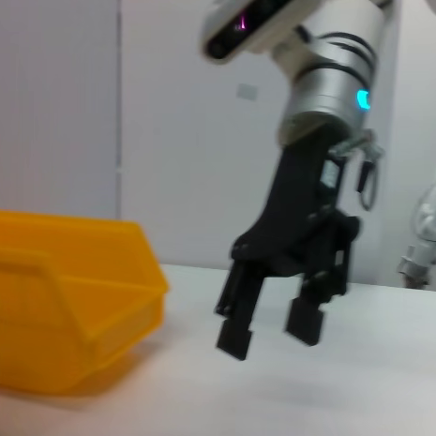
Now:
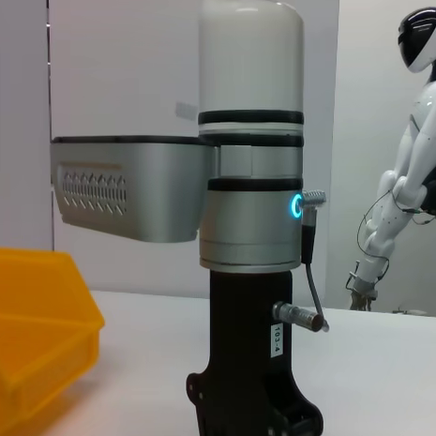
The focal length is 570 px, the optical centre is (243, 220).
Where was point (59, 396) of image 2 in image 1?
[127, 353]
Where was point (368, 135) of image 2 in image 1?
[428, 117]
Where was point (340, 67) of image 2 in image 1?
[401, 47]
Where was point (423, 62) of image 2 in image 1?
out of view
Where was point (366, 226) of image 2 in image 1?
[421, 211]
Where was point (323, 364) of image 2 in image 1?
[375, 338]
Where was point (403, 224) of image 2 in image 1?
out of view
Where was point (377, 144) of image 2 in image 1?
out of view
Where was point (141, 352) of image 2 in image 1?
[200, 318]
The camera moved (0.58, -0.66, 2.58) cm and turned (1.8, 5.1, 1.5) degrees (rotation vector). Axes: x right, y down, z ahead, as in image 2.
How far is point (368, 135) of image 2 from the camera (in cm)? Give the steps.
Same point in image 1: (428, 117)
Lens distortion: small
With the camera's turn undone = (428, 117) rotated by (-1.8, -5.1, -1.5) degrees = (370, 134)
Disparity in x = 370 − 368 = 2 px, too small to triangulate
Estimated depth ≈ 247.8 cm
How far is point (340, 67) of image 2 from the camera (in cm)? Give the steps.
Same point in image 1: (401, 47)
Lens distortion: small
With the camera's turn undone = (401, 47) rotated by (-1.8, -5.1, -1.5) degrees = (342, 66)
Disparity in x = 342 − 340 = 2 px, too small to triangulate
Estimated depth ≈ 245.1 cm
